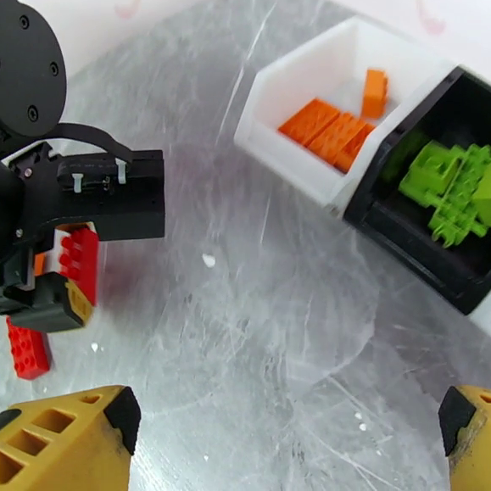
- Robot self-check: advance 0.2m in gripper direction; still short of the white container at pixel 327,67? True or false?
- true
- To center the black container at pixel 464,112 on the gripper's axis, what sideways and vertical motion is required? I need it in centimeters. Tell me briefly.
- You'd move 16.8cm right and 5.6cm up.
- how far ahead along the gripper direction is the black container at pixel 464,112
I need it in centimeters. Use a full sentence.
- The gripper's remaining advance to be level with the black container at pixel 464,112 is 25.4cm.
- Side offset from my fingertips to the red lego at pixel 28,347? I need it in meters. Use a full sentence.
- In the left-right direction, the red lego at pixel 28,347 is displaced from the claw by 0.231m left.
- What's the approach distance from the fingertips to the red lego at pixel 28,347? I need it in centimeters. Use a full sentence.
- The along-axis distance from the fingertips to the red lego at pixel 28,347 works out to 11.1cm.
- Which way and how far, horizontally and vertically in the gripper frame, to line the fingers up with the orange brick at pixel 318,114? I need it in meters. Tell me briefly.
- Shift 0.031m right and 0.038m up.
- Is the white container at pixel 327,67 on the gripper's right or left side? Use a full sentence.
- For alignment with the white container at pixel 327,67, the direction of travel is right.
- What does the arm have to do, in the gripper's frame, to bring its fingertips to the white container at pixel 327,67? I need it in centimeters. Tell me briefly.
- Shift 4.1cm right, 8.6cm up and 30.8cm forward.
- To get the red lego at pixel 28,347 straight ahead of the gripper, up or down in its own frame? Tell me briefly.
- It's down in the gripper's frame.
